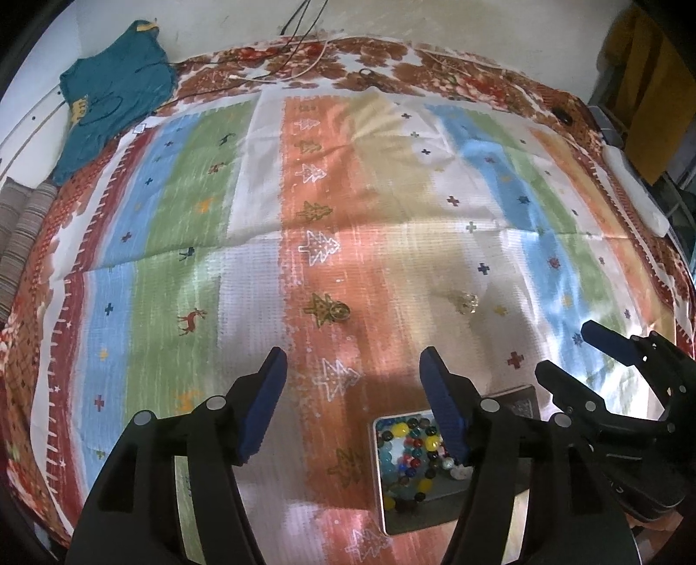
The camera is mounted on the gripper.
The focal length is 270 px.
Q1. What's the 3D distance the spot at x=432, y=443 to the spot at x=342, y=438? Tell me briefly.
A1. 7.6 centimeters

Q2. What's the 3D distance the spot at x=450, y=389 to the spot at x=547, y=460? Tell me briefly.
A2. 4.6 centimeters

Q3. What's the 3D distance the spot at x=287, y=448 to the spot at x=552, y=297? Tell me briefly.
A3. 35.6 centimeters

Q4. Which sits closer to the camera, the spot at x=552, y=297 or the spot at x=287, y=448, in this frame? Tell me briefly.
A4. It looks like the spot at x=287, y=448 is nearer.

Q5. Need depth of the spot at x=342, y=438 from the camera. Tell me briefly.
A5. Around 19.8 centimeters.

